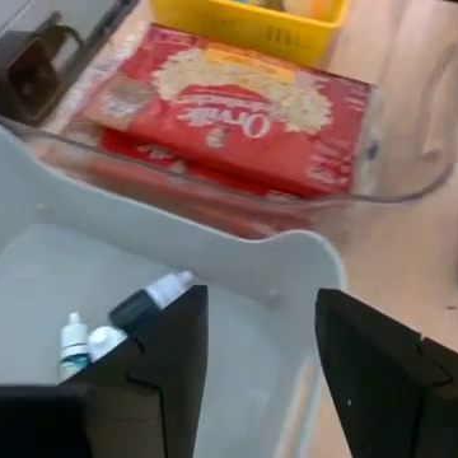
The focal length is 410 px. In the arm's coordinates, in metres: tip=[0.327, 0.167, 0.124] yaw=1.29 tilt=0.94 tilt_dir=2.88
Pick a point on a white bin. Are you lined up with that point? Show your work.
White bin: pixel (38, 248)
Spot straight below the gripper: (247, 395)
Error right in the image ~ -0.123 m
Error up in the image ~ 0.080 m
Image right, in the arm's axes = (cos(yaw), sin(yaw)) = (cos(1.29), sin(1.29)) = (0.277, 0.961)
Image up, in the arm's axes = (-sin(yaw), cos(yaw)) = (-0.961, 0.277)
Move = error right * image right + error up * image up = -0.123 * (0.277, 0.961) + 0.080 * (-0.961, 0.277) = (-0.111, -0.096) m
New position = tip + move = (0.327, 0.167) + (-0.111, -0.096) = (0.216, 0.071) m
Distance to move = sqrt((-0.111)**2 + (-0.096)**2) = 0.147 m
Lined up (within 0.02 m)? 0.147 >= 0.02, so no
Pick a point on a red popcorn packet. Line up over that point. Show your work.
Red popcorn packet: pixel (260, 116)
Spot straight below the gripper: (247, 395)
Error right in the image ~ 0.010 m
Error up in the image ~ 0.145 m
Image right, in the arm's axes = (cos(yaw), sin(yaw)) = (cos(1.29), sin(1.29)) = (0.277, 0.961)
Image up, in the arm's axes = (-sin(yaw), cos(yaw)) = (-0.961, 0.277)
Move = error right * image right + error up * image up = 0.010 * (0.277, 0.961) + 0.145 * (-0.961, 0.277) = (-0.137, 0.050) m
New position = tip + move = (0.327, 0.167) + (-0.137, 0.050) = (0.190, 0.217) m
Distance to move = sqrt((-0.137)**2 + 0.050**2) = 0.146 m
Lined up before moving (within 0.02 m)? 0.146 >= 0.02, so no
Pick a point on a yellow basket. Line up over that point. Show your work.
Yellow basket: pixel (290, 37)
Spot straight below the gripper: (247, 395)
Error right in the image ~ 0.036 m
Error up in the image ~ 0.227 m
Image right, in the arm's axes = (cos(yaw), sin(yaw)) = (cos(1.29), sin(1.29)) = (0.277, 0.961)
Image up, in the arm's axes = (-sin(yaw), cos(yaw)) = (-0.961, 0.277)
Move = error right * image right + error up * image up = 0.036 * (0.277, 0.961) + 0.227 * (-0.961, 0.277) = (-0.208, 0.097) m
New position = tip + move = (0.327, 0.167) + (-0.208, 0.097) = (0.119, 0.264) m
Distance to move = sqrt((-0.208)**2 + 0.097**2) = 0.230 m
Lined up before moving (within 0.02 m)? 0.230 >= 0.02, so no
